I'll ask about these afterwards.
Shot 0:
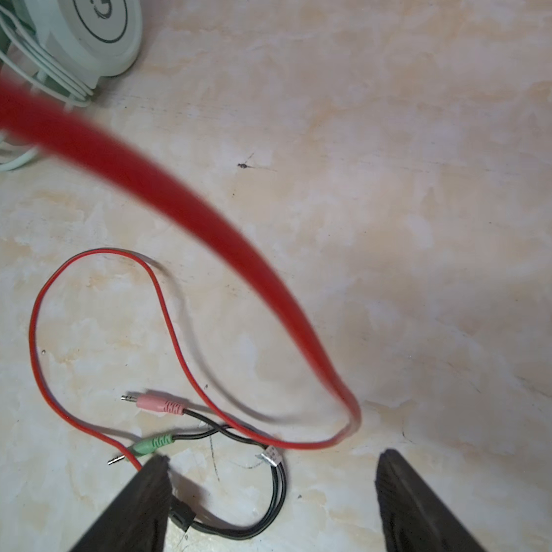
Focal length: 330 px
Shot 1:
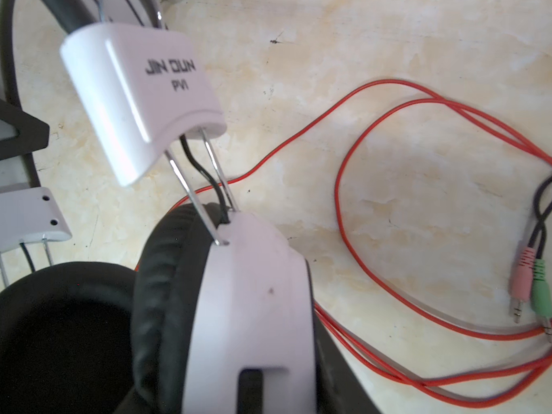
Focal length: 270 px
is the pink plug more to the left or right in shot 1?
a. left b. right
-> b.
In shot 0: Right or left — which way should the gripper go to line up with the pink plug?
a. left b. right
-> a.
